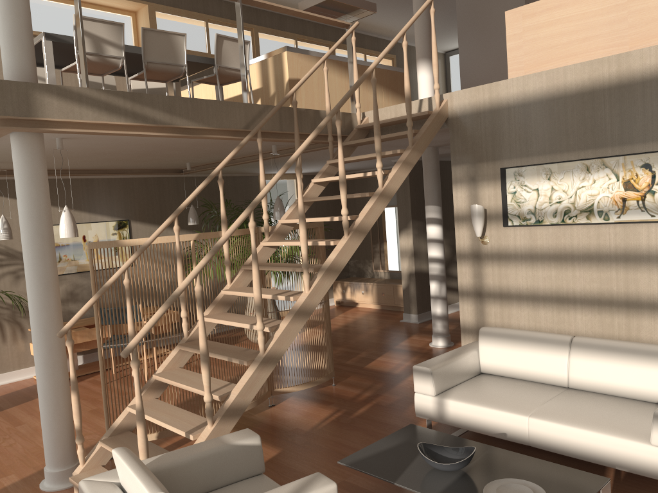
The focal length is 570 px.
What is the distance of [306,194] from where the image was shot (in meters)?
5.10

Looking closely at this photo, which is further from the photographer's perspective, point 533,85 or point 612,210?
point 533,85

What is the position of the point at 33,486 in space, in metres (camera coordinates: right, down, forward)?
(-2.04, 1.66, 3.93)

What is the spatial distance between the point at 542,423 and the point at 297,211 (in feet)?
8.56

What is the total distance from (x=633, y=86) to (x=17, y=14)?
4.15 meters

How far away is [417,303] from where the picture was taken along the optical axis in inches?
328

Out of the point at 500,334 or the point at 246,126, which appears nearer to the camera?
the point at 500,334

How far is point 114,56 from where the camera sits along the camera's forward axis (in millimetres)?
4932

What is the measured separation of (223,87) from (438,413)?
16.8ft

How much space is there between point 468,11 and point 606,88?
17.5ft

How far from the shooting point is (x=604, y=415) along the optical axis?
11.3ft

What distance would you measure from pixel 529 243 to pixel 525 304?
51cm

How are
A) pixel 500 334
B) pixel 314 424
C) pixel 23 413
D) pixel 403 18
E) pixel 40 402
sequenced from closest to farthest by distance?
pixel 40 402, pixel 500 334, pixel 314 424, pixel 23 413, pixel 403 18

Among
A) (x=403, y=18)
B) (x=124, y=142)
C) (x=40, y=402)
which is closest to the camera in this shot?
(x=40, y=402)

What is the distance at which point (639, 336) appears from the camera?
408cm

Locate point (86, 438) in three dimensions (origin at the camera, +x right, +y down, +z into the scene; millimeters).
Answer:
(-2016, 1600, 4737)

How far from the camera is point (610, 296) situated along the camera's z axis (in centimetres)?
420

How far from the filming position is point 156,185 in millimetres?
7990

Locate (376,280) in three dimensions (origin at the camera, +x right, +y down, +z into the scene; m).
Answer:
(0.83, 0.59, 9.92)

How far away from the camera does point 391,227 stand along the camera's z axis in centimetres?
988

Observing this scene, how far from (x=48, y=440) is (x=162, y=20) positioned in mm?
6140

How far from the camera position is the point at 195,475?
9.29 feet

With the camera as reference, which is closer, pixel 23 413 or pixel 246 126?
pixel 246 126
